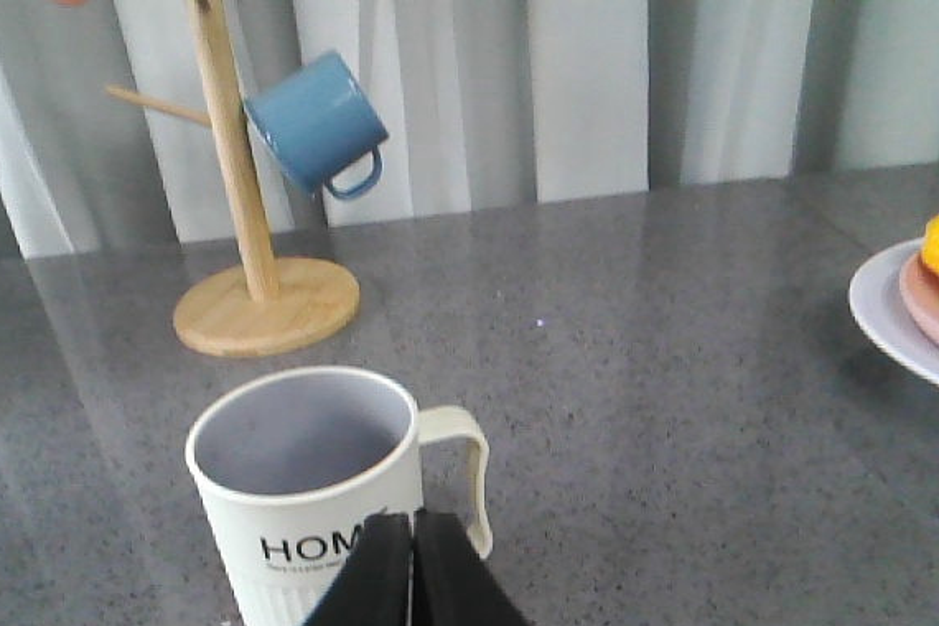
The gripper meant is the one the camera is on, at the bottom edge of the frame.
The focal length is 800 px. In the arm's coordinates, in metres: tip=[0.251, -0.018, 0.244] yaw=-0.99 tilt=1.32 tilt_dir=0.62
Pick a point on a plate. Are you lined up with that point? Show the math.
Plate: pixel (890, 312)
Where the gripper would land if lowered straight down: below the image
Gap right in the image ≈ 0.230 m
Gap up in the image ≈ 0.288 m
Image right, in the arm's axes = (cos(yaw), sin(yaw)) = (cos(-0.99), sin(-0.99)) = (0.549, -0.836)
Image up, in the arm's axes = (-sin(yaw), cos(yaw)) = (0.836, 0.549)
Move = gap right * image right + gap up * image up = 0.230 * (0.549, -0.836) + 0.288 * (0.836, 0.549) = (0.367, -0.034) m
New position = tip + move = (0.251, -0.018) + (0.367, -0.034) = (0.618, -0.052) m
Length of the move = sqrt(0.367^2 + (-0.034)^2) = 0.369 m
Lined up (within 0.02 m)? 0.369 >= 0.02, so no
